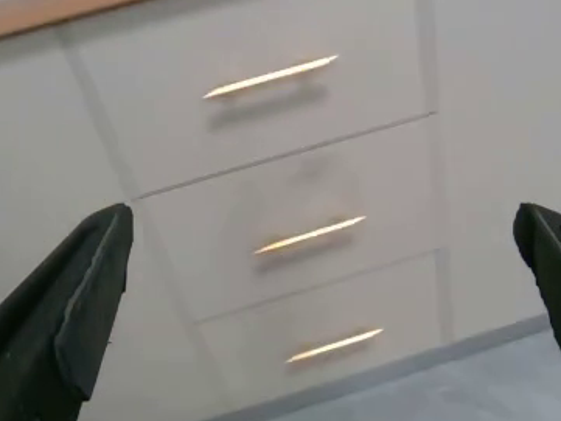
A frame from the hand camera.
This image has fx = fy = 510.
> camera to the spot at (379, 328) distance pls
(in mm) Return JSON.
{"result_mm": 934}
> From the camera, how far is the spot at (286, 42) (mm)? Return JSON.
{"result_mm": 640}
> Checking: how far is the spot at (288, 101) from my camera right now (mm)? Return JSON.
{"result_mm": 678}
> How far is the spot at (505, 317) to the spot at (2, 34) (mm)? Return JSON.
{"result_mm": 977}
